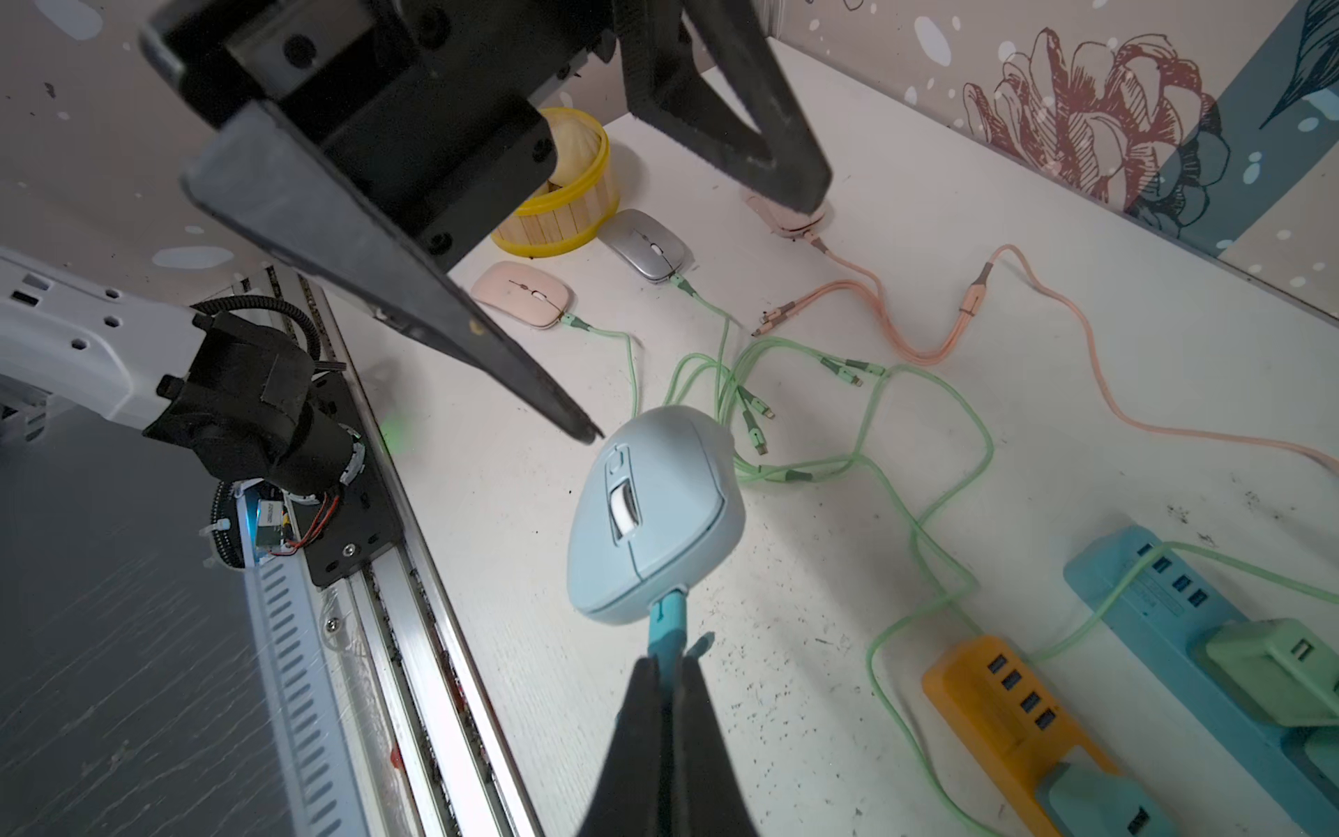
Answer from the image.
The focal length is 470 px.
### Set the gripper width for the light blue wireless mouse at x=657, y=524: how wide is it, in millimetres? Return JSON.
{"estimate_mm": 49}

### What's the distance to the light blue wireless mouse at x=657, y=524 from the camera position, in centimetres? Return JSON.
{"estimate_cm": 12.3}

